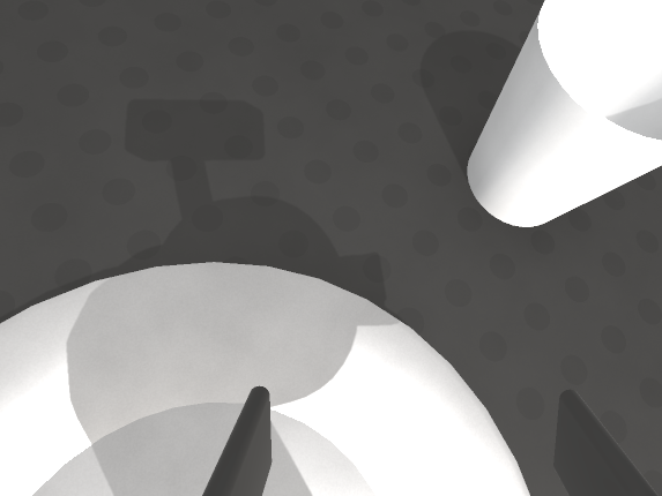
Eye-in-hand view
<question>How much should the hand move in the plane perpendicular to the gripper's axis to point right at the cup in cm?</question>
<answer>Adjust 11.0 centimetres right and 9.3 centimetres up.</answer>
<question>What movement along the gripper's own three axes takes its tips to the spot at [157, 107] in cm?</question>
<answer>I'd say 12.1 centimetres left, 7.8 centimetres up and 16.2 centimetres forward.</answer>
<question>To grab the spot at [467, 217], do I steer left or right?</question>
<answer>Confirmed: right.</answer>
